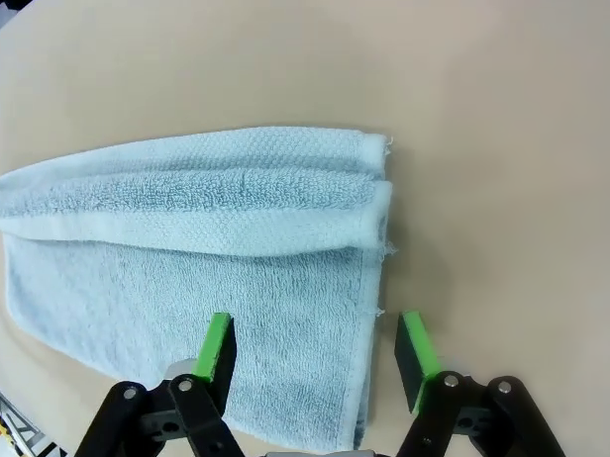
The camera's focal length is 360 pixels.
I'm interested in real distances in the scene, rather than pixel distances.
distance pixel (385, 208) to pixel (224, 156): 0.076 metres
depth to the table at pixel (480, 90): 0.115 metres
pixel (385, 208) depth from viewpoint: 0.128 metres
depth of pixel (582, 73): 0.098 metres
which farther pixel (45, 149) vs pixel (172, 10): Pixel (45, 149)
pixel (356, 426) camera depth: 0.159 metres
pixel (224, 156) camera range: 0.157 metres
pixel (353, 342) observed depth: 0.154 metres
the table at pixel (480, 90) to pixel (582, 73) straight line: 0.045 metres
